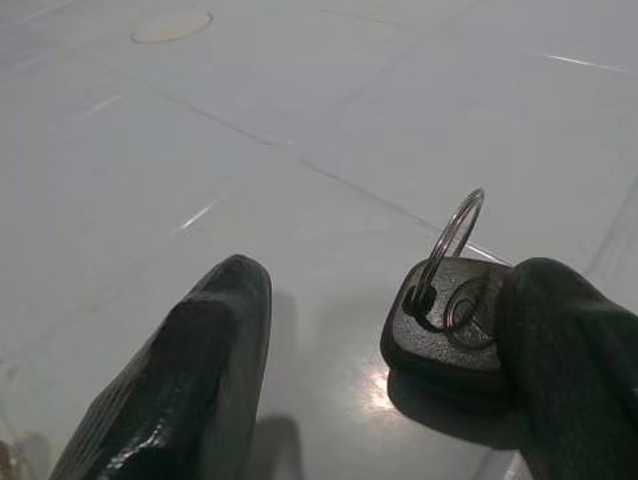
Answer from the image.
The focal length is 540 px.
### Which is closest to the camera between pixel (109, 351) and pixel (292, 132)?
pixel (109, 351)

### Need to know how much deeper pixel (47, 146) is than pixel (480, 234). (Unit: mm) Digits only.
96

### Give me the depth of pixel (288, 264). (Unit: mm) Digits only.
140

